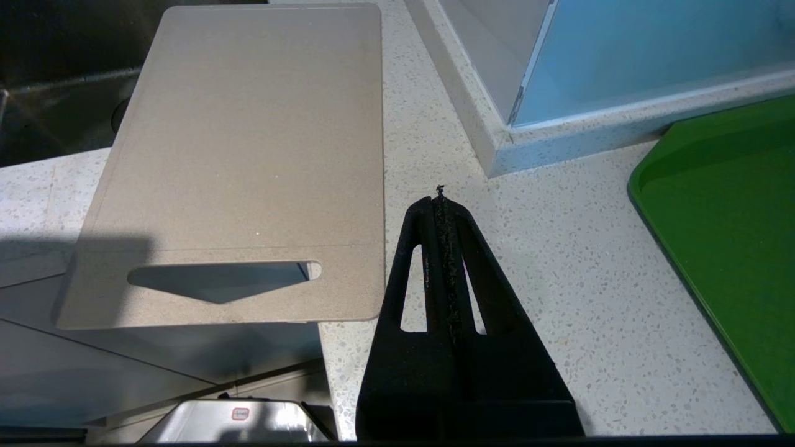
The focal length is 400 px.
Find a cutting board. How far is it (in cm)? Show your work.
Pixel: (238, 196)
Opposite edges: (105, 168), (382, 164)
Apparent size = sqrt((382 - 105)^2 + (168 - 164)^2) = 277 px
True size ≈ 25.5 cm
Distance = focal length * true size / apparent size = 400 * 25.5 / 277 = 36.8 cm
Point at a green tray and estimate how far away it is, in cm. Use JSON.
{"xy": [713, 177], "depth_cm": 35.8}
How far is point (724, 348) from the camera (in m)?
0.283
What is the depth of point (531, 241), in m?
0.328
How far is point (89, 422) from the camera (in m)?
1.023
